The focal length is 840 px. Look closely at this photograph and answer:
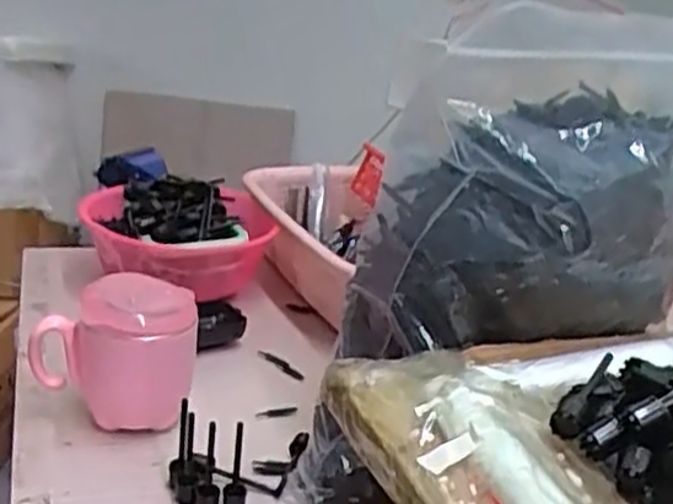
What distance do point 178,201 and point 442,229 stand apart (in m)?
0.378

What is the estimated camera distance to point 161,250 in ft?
2.415

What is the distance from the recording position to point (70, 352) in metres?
0.578

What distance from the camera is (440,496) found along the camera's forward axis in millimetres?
335

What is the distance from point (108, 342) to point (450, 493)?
0.976 ft

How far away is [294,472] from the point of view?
0.548 metres

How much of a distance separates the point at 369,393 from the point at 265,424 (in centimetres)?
24.6

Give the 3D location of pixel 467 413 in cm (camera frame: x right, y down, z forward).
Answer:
(5.7, 7.1, 36.9)

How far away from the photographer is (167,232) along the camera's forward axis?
765 millimetres

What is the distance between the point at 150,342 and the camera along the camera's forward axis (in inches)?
21.90

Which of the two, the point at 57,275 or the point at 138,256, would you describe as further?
the point at 57,275

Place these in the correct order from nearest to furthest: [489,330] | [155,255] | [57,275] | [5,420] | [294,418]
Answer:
[489,330]
[294,418]
[155,255]
[57,275]
[5,420]

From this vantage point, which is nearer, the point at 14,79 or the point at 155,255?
the point at 155,255

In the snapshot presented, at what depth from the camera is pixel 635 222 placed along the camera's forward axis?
46.5cm

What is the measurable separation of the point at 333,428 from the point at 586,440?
8.15 inches

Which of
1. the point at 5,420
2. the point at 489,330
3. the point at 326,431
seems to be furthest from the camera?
the point at 5,420

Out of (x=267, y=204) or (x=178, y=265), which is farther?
(x=267, y=204)

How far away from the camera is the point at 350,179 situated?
95.4 centimetres

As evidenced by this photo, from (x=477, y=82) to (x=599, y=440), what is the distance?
0.209m

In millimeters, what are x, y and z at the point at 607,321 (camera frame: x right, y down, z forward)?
(157, 41, 490)

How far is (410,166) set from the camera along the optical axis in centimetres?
52.0

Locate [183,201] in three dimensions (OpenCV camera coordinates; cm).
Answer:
(-14.4, -4.7, 79.1)

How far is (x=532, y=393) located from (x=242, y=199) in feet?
1.685
